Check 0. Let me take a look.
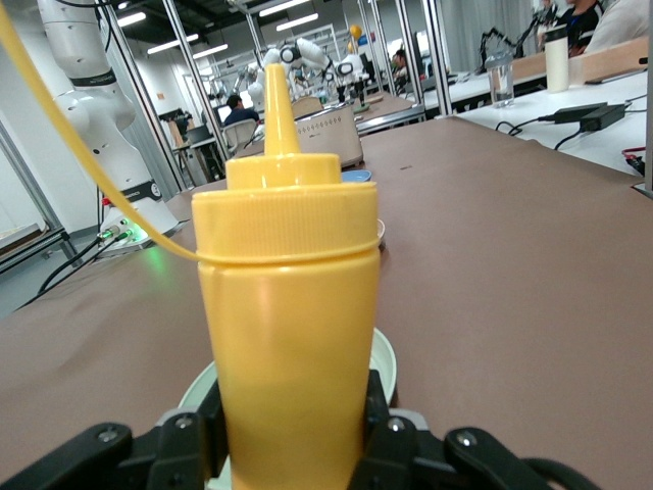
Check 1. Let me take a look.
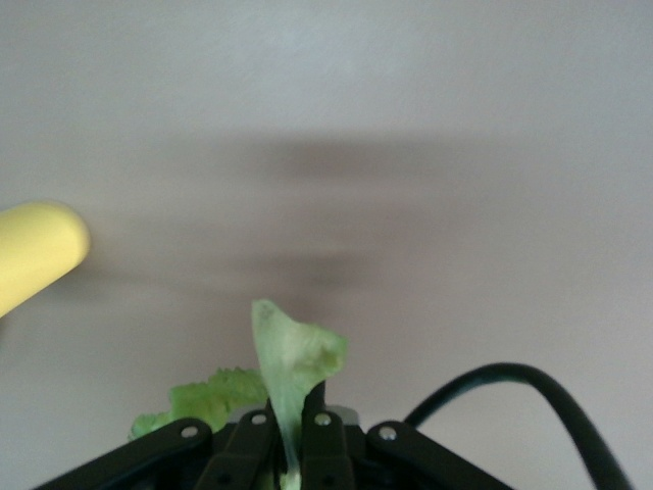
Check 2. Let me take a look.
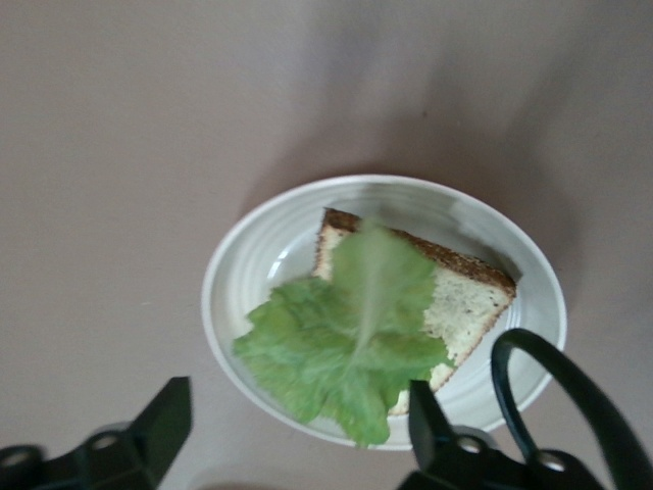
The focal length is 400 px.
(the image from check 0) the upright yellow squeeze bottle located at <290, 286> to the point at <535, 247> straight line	0.47 m
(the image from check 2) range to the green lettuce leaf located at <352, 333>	0.19 m
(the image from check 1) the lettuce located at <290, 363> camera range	0.15 m
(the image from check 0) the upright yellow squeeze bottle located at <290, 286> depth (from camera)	0.09 m
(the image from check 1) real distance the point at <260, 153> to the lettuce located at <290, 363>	0.20 m
